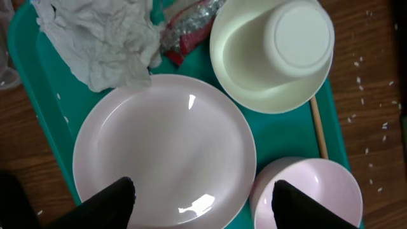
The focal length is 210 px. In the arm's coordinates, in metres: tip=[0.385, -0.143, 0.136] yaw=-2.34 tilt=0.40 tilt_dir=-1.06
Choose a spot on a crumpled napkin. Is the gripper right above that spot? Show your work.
Crumpled napkin: pixel (101, 38)
Spot straight below the gripper: (187, 136)
Offset right in the image ~ -0.074 m
Offset up in the image ~ 0.090 m
Image right, in the arm's axes = (cos(yaw), sin(yaw)) = (cos(-2.34), sin(-2.34)) = (-0.696, -0.718)
Image up, in the arm's axes = (-sin(yaw), cos(yaw)) = (0.718, -0.696)
Move = offset right * image right + offset up * image up = -0.074 * (-0.696, -0.718) + 0.090 * (0.718, -0.696) = (0.116, -0.010) m
Target = tip + move = (0.385, -0.143) + (0.116, -0.010) = (0.501, -0.153) m
Distance to move = sqrt(0.116**2 + (-0.010)**2) = 0.116 m
Lined up (within 0.02 m)? 0.116 >= 0.02, so no
